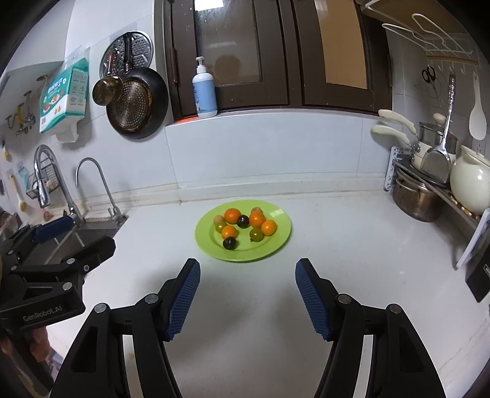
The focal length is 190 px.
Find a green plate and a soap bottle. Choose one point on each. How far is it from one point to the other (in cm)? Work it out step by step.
Green plate: pixel (208, 239), depth ≈ 40.3 cm
Soap bottle: pixel (203, 82), depth ≈ 40.8 cm
Offset in the image plane ≈ 40.7 cm
Depth offset = 40.8 - 40.3 = 0.5 cm
Total distance = √(offset in the image plane² + depth offset²) = √(40.7² + 0.5²) = 40.7 cm
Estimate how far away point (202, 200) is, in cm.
58.3
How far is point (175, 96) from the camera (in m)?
0.478
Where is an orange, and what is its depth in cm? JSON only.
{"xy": [232, 214], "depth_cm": 44.4}
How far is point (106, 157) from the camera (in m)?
0.511
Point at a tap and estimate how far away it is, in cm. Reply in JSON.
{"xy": [118, 217], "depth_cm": 52.7}
